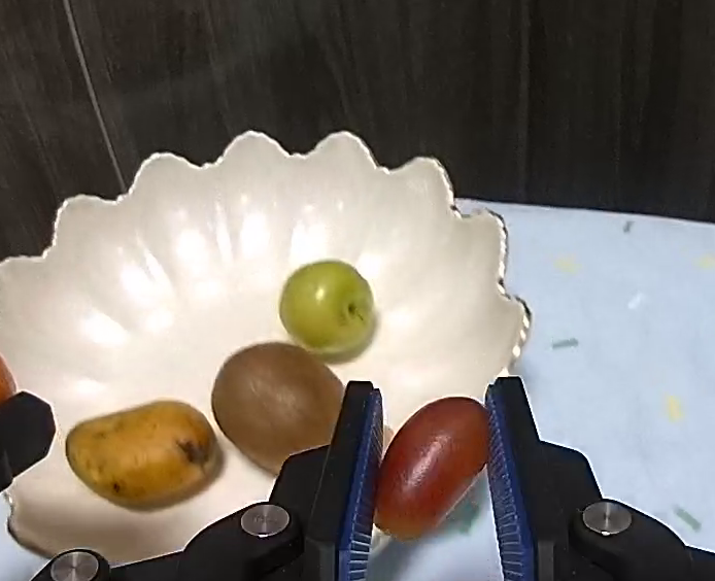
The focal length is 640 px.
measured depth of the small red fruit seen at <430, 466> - 106 millimetres.
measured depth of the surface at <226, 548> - 72 millimetres.
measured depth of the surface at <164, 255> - 383 millimetres.
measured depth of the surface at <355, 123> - 612 millimetres.
